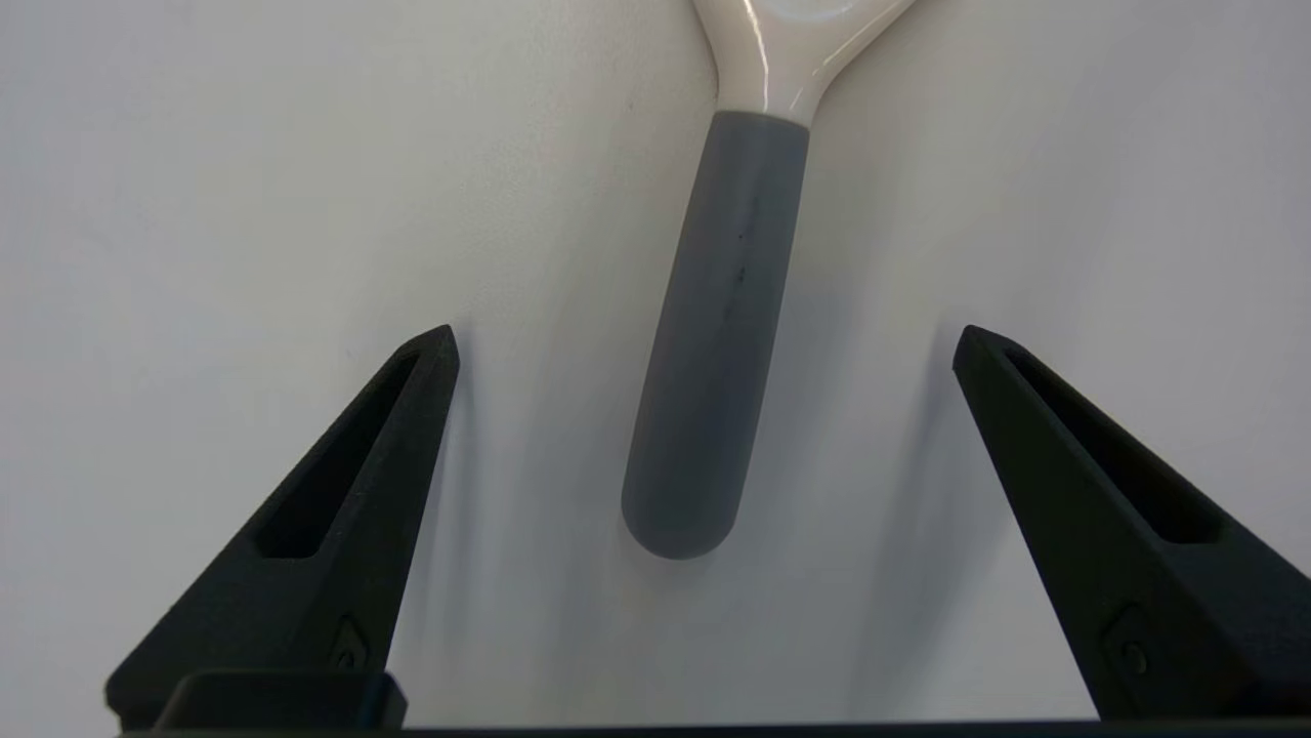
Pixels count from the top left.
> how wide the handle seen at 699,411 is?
roughly 0.8 in
